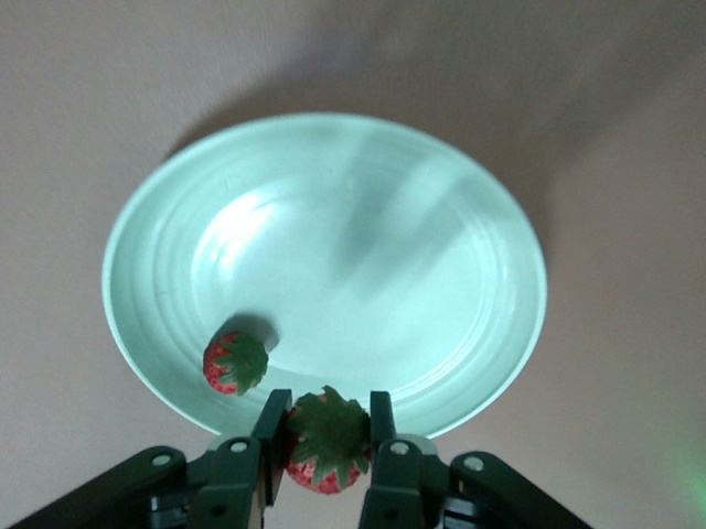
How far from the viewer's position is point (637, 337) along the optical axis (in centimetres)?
24.1

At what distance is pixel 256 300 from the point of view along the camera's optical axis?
0.716 feet

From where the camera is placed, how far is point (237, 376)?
208 mm

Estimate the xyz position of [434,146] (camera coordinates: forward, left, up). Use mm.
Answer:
(153, -28, 44)

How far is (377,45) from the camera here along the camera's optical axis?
0.509ft

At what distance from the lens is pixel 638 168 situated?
0.183 metres

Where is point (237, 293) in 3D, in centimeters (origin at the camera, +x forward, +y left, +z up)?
(21.5, 6.0, -1.2)

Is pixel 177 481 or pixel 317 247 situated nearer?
pixel 177 481

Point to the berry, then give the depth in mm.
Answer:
[234,363], 208 mm

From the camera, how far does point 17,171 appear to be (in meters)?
0.180

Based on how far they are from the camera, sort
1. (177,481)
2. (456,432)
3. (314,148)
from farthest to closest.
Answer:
(456,432), (314,148), (177,481)

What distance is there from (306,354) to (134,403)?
0.121 m

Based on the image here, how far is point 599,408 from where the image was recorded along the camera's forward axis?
0.277m

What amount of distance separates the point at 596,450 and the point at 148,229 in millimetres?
323

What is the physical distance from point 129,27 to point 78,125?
4.6 cm

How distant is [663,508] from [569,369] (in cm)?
21.2

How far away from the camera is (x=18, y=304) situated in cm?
22.1

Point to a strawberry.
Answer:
(324, 441)
